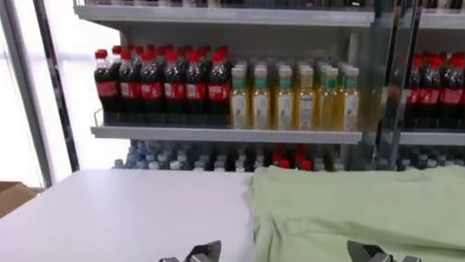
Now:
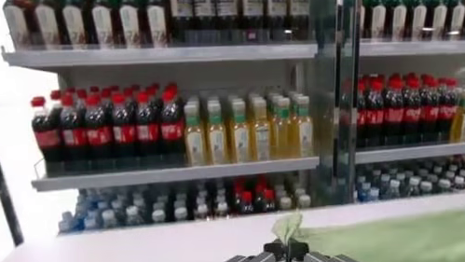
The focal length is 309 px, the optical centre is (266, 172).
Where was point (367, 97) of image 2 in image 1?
[423, 74]
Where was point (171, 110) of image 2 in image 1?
[219, 71]
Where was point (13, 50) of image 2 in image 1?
[83, 4]
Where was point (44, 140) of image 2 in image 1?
[103, 90]
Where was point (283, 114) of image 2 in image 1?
[330, 84]
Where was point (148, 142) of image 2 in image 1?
[195, 100]
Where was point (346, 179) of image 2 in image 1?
[388, 159]
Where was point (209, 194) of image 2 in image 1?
[248, 159]
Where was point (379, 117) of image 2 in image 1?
[434, 96]
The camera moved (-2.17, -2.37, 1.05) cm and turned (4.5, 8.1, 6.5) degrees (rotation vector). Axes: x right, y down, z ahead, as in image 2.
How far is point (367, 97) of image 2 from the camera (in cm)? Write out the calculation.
In image 1: (423, 74)
Lens distortion: small
Corrected for the turn = (423, 74) rotated by (-4.5, -8.1, -6.5) degrees = (359, 91)
Shift in x = 359 - 367 = -8 px, too small to triangulate
Depth by eye ≈ 105.8 cm
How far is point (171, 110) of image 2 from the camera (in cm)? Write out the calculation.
In image 1: (219, 71)
Lens distortion: small
Corrected for the turn = (219, 71) rotated by (-4.5, -8.1, -6.5) degrees = (165, 103)
Shift in y = 103 - 110 = -7 px, too small to triangulate
Depth by eye ≈ 94.0 cm
